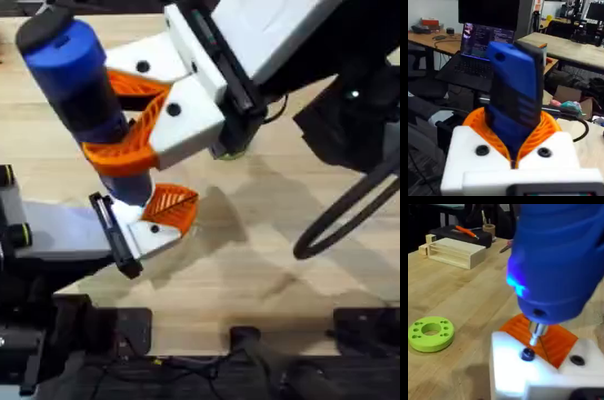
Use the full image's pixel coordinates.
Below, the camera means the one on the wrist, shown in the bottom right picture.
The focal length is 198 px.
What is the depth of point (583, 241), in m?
0.09
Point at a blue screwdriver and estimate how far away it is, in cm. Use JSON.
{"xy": [566, 253], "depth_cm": 9.5}
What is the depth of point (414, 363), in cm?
34.1
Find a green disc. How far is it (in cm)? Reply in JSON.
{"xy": [430, 333], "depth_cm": 39.9}
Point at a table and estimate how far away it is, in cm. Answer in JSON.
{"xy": [446, 285], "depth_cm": 57.2}
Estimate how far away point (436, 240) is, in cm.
75.2
